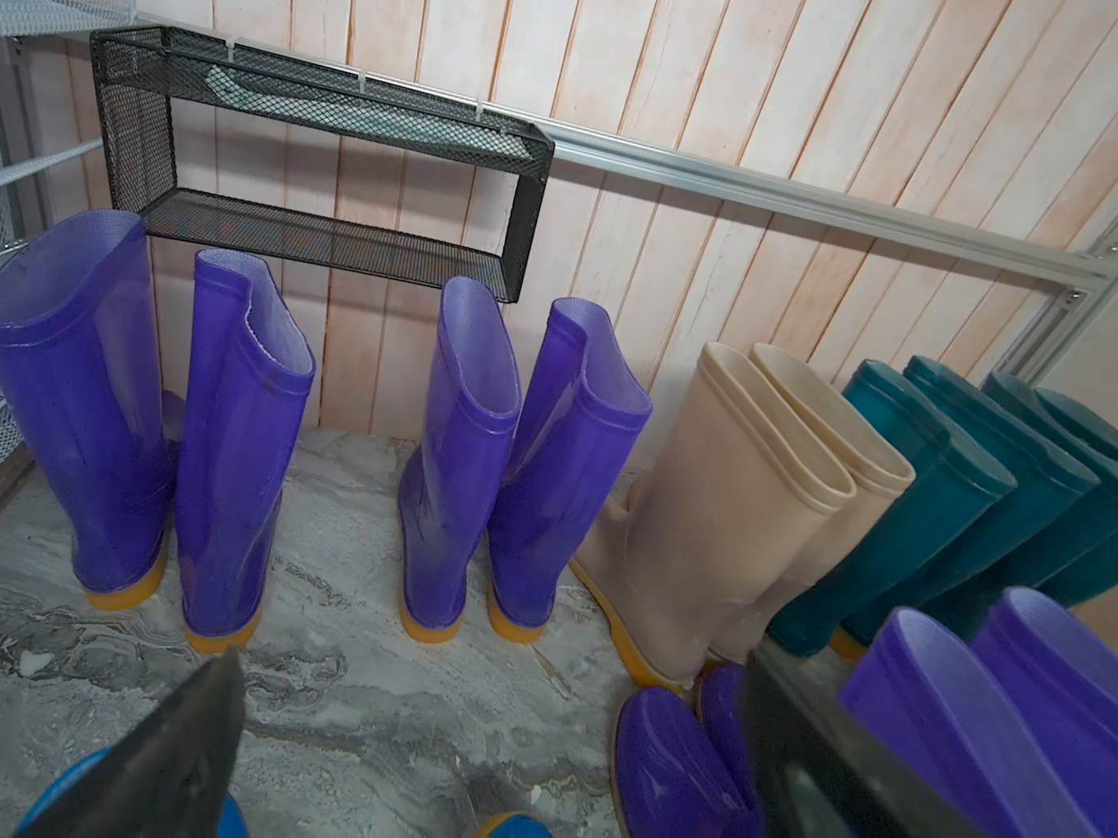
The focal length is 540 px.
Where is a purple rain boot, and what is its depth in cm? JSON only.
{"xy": [449, 484], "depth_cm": 36.8}
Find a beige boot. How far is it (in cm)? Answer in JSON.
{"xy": [743, 488], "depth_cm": 37.7}
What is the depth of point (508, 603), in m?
0.478
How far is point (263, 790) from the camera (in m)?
0.365
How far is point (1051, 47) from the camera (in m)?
0.550
